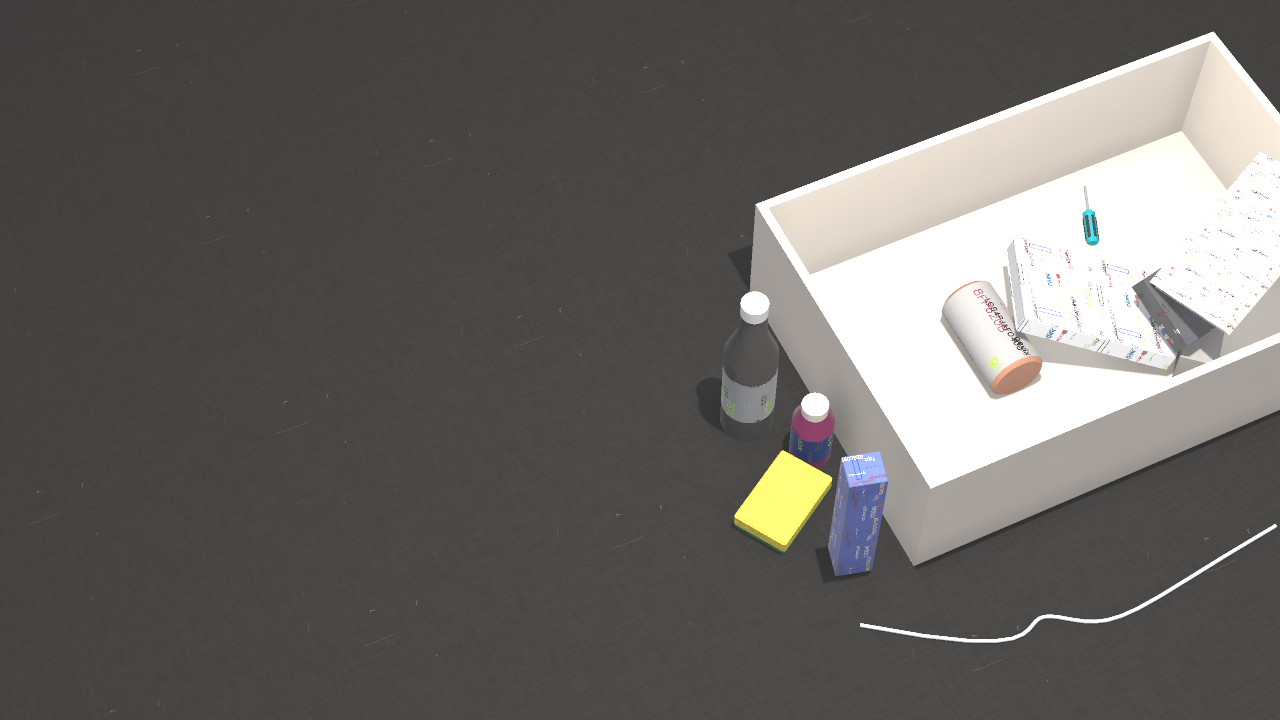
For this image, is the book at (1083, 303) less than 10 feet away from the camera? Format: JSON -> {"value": true}
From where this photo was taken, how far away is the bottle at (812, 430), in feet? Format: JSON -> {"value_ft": 7.8}
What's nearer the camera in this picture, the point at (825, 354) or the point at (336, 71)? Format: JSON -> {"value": "point at (825, 354)"}
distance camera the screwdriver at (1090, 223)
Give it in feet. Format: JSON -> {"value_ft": 8.5}
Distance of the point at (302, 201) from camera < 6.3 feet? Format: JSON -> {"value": false}
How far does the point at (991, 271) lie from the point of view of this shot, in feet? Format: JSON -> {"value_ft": 8.4}
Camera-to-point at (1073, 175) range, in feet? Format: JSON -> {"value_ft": 8.7}
